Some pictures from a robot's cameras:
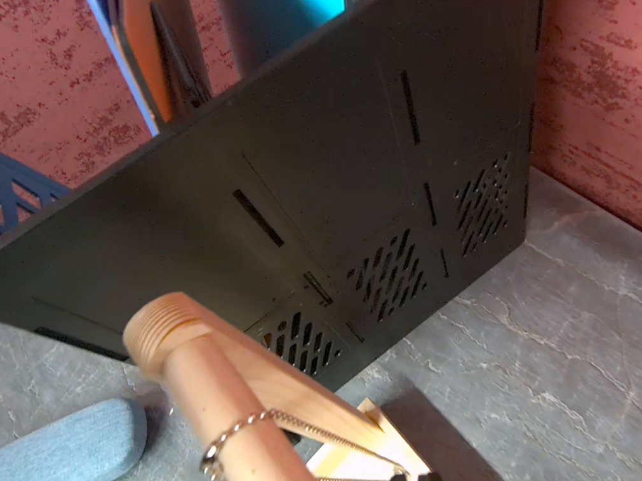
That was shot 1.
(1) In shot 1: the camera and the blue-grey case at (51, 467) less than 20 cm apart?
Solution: no
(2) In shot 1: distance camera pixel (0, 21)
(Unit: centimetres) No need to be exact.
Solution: about 49 cm
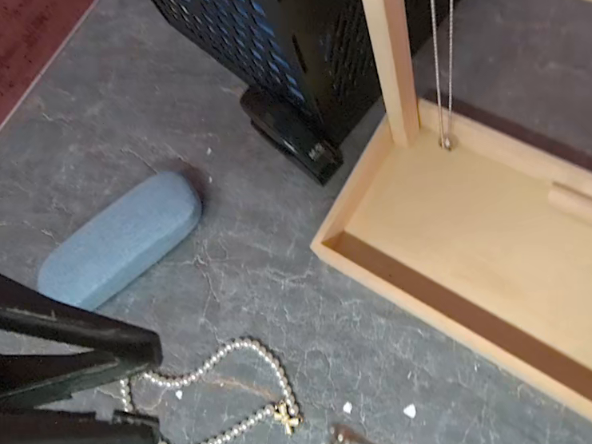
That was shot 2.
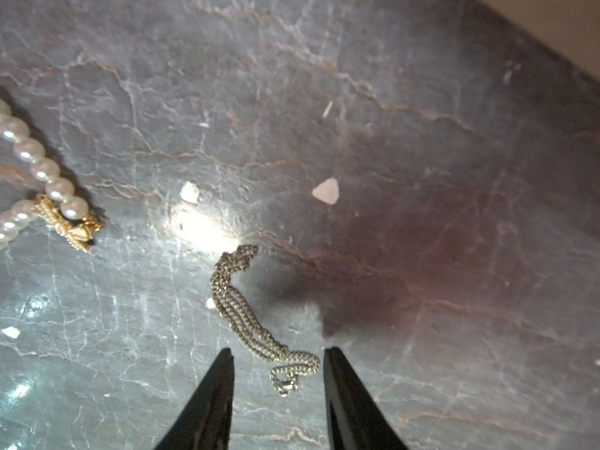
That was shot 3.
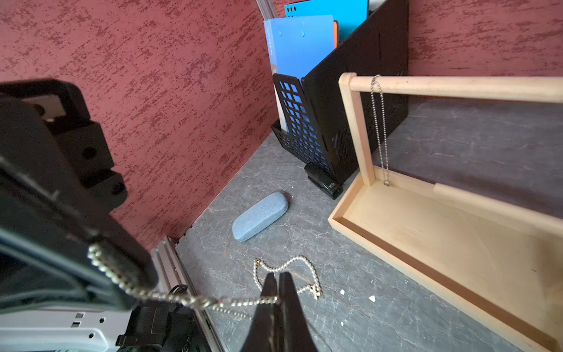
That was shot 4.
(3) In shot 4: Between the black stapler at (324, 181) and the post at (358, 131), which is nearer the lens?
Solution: the post
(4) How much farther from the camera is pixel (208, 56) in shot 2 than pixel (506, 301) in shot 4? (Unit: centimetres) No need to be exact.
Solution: 31 cm
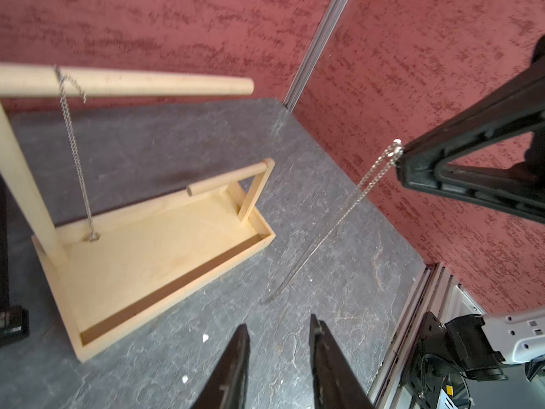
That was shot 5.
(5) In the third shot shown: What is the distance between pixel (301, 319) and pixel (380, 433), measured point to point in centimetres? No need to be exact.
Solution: about 5 cm
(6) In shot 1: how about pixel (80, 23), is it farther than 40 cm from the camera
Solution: yes
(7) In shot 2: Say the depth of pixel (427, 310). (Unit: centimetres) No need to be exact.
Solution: about 39 cm
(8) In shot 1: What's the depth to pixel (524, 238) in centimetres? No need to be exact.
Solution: about 36 cm
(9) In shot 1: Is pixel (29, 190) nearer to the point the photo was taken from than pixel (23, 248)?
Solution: no
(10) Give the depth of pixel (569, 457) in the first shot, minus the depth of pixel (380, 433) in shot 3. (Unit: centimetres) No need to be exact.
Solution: 21 cm
